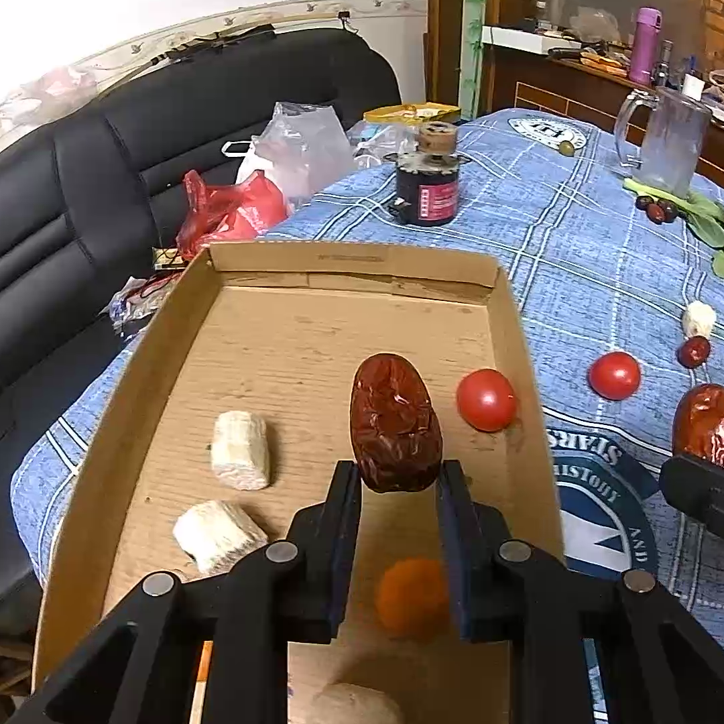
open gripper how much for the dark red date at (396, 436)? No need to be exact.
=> 25 mm
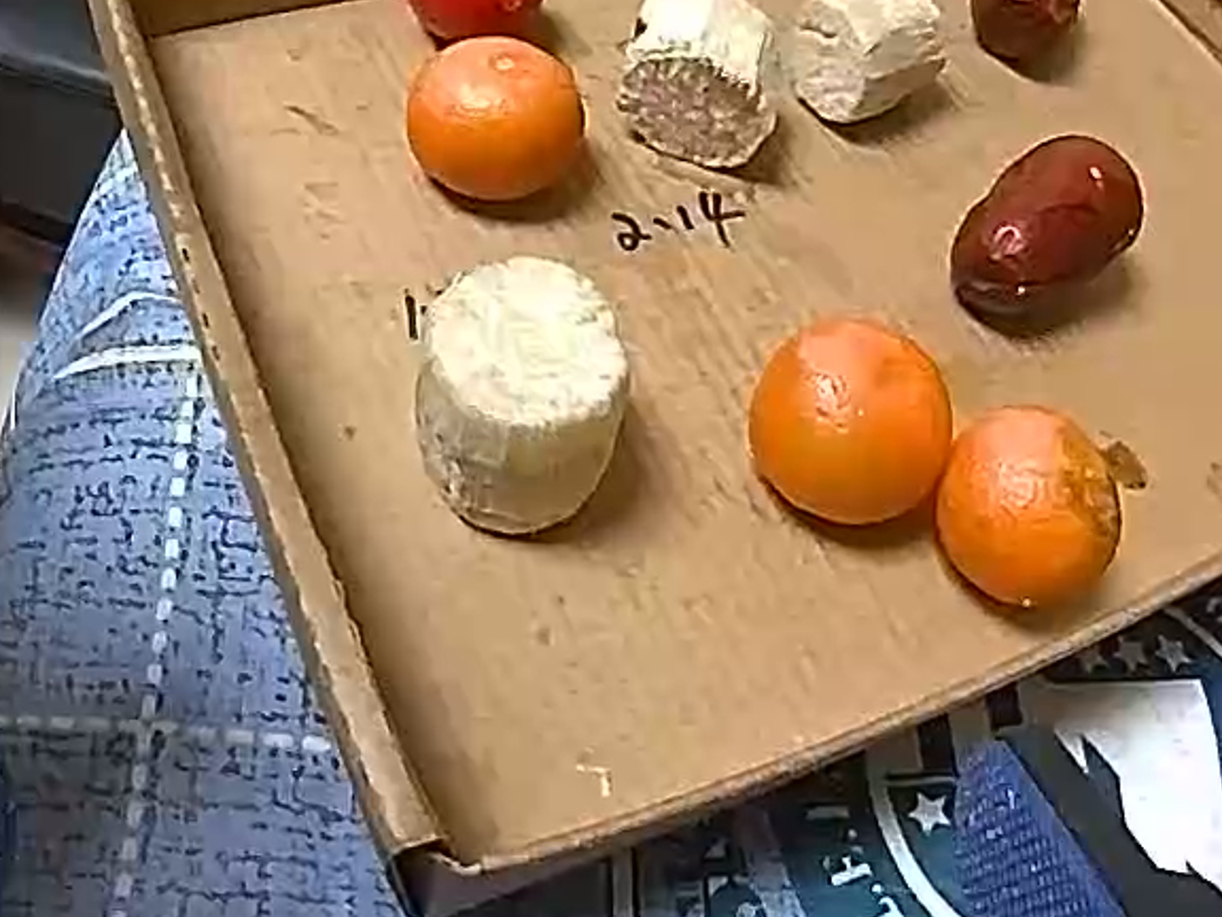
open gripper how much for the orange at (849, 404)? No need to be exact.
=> 33 mm
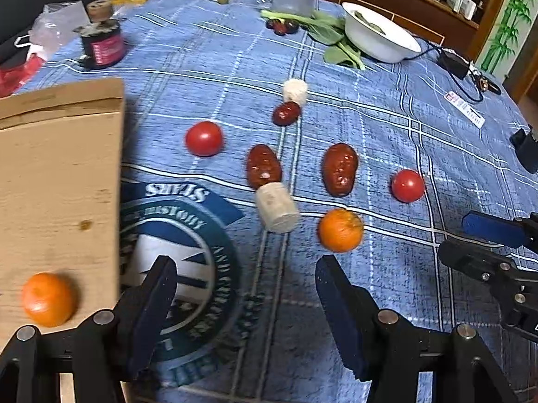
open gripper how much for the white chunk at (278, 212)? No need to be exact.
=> 26 mm
